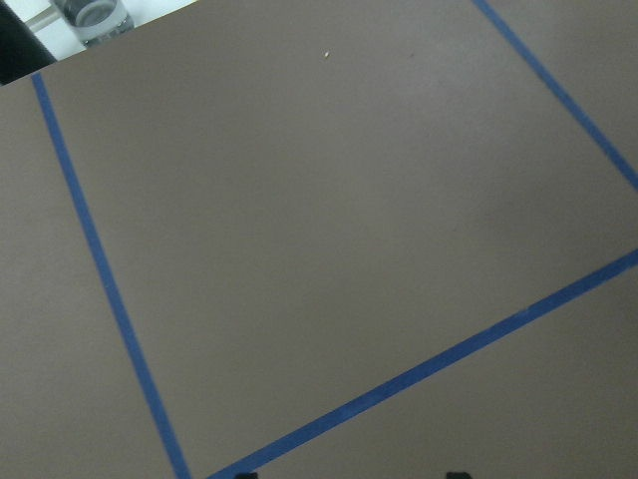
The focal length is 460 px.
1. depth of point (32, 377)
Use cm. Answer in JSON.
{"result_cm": 34.2}
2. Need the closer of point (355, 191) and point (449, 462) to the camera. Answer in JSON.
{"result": "point (449, 462)"}
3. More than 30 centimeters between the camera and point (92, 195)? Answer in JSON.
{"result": true}
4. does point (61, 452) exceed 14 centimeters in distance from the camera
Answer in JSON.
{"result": true}
